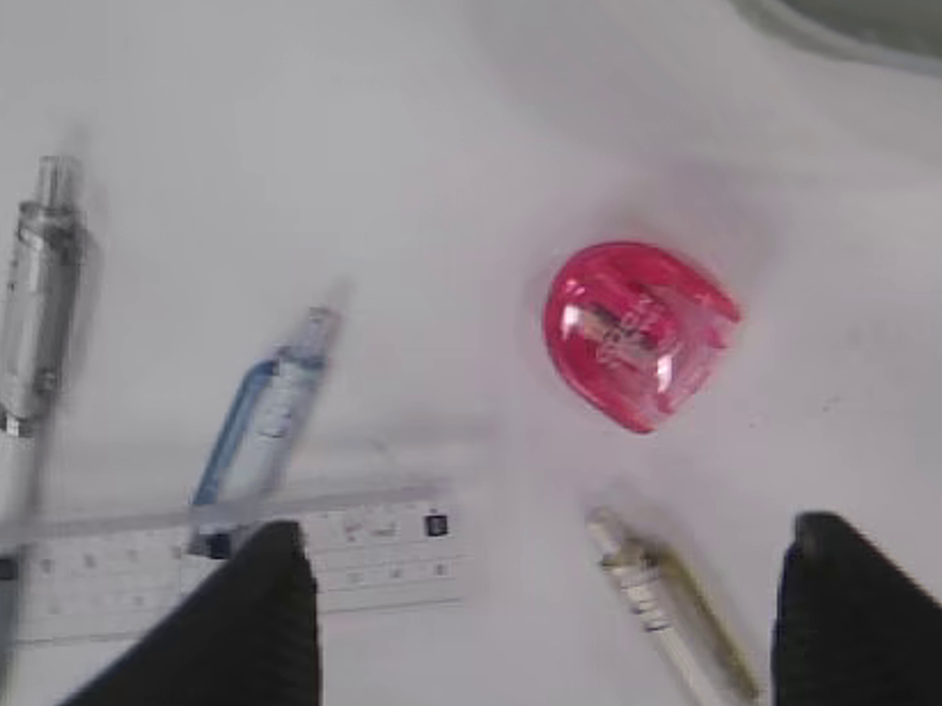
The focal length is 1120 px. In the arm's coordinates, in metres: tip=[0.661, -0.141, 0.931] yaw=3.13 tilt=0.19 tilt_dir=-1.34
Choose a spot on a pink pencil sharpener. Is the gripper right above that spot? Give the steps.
Pink pencil sharpener: at (636, 324)
Going straight down, the gripper lands at: (557, 293)
Error right in the image ≈ 0.017 m
Error up in the image ≈ -0.006 m
Image right, in the arm's axes = (cos(yaw), sin(yaw)) = (cos(3.13), sin(3.13)) = (-1.000, 0.012)
Image up, in the arm's axes = (-sin(yaw), cos(yaw)) = (-0.012, -1.000)
Move = error right · image right + error up · image up = 0.017 · (-1.000, 0.012) + (-0.006) · (-0.012, -1.000) = (-0.017, 0.006) m
Goal = tip + move = (0.661, -0.141) + (-0.017, 0.006) = (0.644, -0.135) m
Distance to move = √((-0.017)² + 0.006²) = 0.018 m
Lined up (within 0.02 m)? 0.018 < 0.02, so yes
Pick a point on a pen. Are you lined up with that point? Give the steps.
Pen: at (647, 574)
Going straight down, the gripper lands at: (557, 293)
Error right in the image ≈ 0.021 m
Error up in the image ≈ -0.067 m
Image right, in the arm's axes = (cos(yaw), sin(yaw)) = (cos(3.13), sin(3.13)) = (-1.000, 0.012)
Image up, in the arm's axes = (-sin(yaw), cos(yaw)) = (-0.012, -1.000)
Move = error right · image right + error up · image up = 0.021 · (-1.000, 0.012) + (-0.067) · (-0.012, -1.000) = (-0.020, 0.067) m
Goal = tip + move = (0.661, -0.141) + (-0.020, 0.067) = (0.641, -0.074) m
Distance to move = √((-0.020)² + 0.067²) = 0.070 m
Lined up (within 0.02 m)? 0.070 ≥ 0.02, so no
